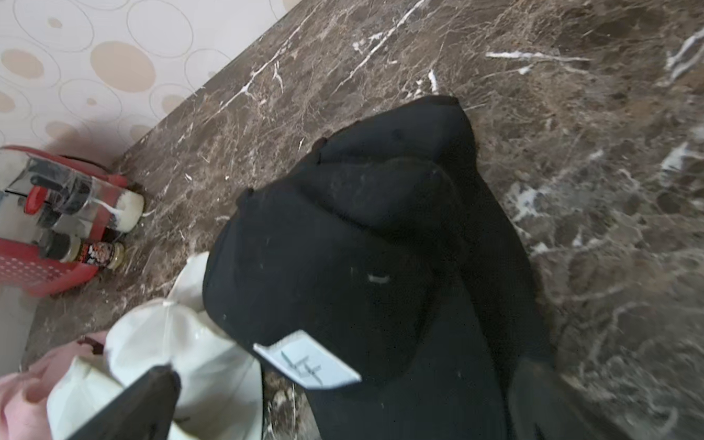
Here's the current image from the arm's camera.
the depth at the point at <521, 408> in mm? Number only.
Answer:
98
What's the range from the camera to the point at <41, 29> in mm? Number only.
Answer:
544
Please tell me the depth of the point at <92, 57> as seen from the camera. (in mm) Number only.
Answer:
601
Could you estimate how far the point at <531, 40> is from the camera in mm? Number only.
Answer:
298
